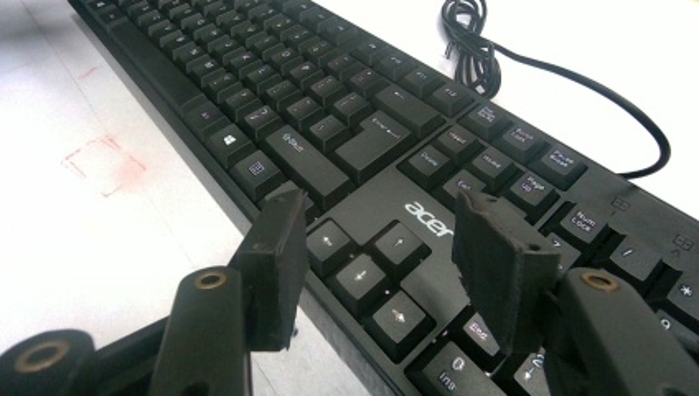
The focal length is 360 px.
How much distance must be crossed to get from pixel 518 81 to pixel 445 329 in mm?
168

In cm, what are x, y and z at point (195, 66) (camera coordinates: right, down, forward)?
(-8.8, -7.5, 20.5)

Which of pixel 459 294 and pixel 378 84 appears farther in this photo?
pixel 378 84

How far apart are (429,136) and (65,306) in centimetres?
17.0

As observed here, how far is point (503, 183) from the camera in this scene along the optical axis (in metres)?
0.150

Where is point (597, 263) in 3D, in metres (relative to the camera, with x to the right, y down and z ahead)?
(0.089, 0.024, 0.128)

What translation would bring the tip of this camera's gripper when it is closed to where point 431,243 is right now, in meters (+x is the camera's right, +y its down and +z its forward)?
(0.022, 0.011, 0.024)

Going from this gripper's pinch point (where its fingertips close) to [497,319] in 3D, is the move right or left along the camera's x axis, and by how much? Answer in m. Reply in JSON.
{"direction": "right", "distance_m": 0.023}

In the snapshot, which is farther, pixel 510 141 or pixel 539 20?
pixel 539 20

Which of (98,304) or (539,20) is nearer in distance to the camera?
(98,304)

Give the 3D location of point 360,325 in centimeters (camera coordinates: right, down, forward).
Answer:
(0.4, 4.4, 12.1)

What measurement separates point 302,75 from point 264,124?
0.040 meters

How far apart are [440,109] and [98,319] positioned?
0.572 ft

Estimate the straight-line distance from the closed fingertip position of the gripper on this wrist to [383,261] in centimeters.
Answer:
2.6

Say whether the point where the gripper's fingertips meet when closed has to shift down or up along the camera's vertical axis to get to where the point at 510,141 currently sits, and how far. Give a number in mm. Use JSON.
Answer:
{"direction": "up", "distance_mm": 31}

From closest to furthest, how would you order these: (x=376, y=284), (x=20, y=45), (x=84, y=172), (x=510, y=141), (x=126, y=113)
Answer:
1. (x=376, y=284)
2. (x=510, y=141)
3. (x=84, y=172)
4. (x=126, y=113)
5. (x=20, y=45)

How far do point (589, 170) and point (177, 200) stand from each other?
0.614 ft

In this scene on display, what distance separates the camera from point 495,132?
6.50 inches

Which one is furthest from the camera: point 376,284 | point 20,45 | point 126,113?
point 20,45

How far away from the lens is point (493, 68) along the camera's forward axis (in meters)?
0.191

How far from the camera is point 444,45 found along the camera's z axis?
0.246 meters

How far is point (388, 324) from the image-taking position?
0.117 m

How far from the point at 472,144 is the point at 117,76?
22.7 cm

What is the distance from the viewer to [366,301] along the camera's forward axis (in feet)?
0.405

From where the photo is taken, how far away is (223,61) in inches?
8.17

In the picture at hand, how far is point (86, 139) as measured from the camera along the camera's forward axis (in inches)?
7.87

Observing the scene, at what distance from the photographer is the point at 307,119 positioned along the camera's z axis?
0.174 metres
